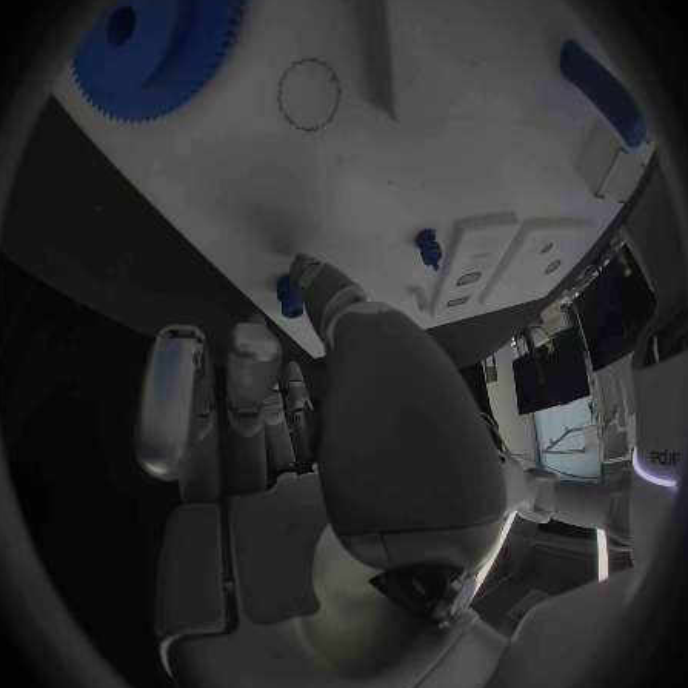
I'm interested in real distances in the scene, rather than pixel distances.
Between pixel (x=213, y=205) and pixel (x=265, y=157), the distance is 3 centimeters.
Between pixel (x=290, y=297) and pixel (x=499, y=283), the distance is 20 centimeters.
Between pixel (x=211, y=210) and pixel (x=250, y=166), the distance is 3 centimeters.
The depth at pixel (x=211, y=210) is 8 centimeters.
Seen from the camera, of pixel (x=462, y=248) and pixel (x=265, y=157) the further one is pixel (x=462, y=248).
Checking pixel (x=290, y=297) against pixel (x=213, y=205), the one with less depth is pixel (x=213, y=205).
